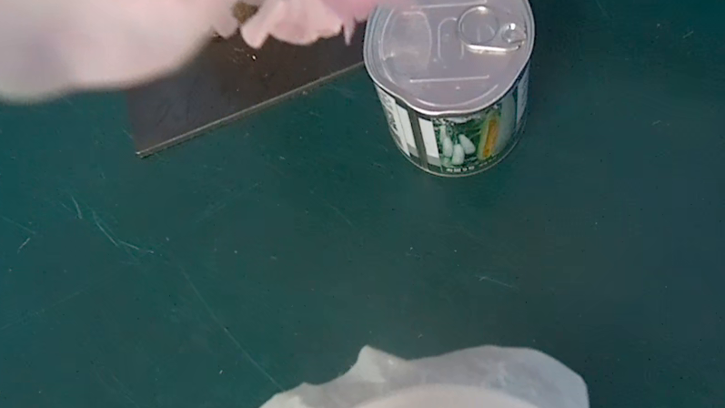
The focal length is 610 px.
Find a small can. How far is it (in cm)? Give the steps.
Pixel: (448, 43)
Edge pixels: (366, 62), (529, 74)
Apparent span = sqrt((529 - 366)**2 + (74 - 62)**2) = 163 px
True span ~ 7.3 cm
Distance from the camera = focal length * true span / apparent span = 610 * 7.3 / 163 = 27.3 cm
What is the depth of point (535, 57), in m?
0.341
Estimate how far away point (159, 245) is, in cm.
32.7
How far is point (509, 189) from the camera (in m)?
0.320
